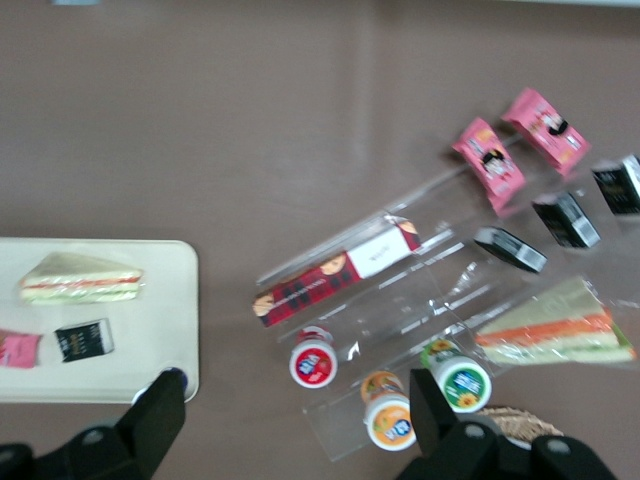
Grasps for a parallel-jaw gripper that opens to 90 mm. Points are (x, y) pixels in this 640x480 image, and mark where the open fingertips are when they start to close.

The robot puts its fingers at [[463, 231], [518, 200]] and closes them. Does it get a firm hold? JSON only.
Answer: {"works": false, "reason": "slips"}

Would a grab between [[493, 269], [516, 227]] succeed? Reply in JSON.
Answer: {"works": true}

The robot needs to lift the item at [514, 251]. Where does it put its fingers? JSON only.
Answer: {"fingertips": [[495, 264], [517, 232]]}

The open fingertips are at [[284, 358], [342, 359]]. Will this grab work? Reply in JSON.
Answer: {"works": true}

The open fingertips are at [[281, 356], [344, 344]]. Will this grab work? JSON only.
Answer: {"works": true}

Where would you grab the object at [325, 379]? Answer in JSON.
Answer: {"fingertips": [[283, 354], [344, 358]]}

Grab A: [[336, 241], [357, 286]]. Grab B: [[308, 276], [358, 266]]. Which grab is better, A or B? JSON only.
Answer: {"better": "A", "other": "too_narrow"}

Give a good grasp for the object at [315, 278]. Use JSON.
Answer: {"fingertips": [[324, 250], [346, 291]]}

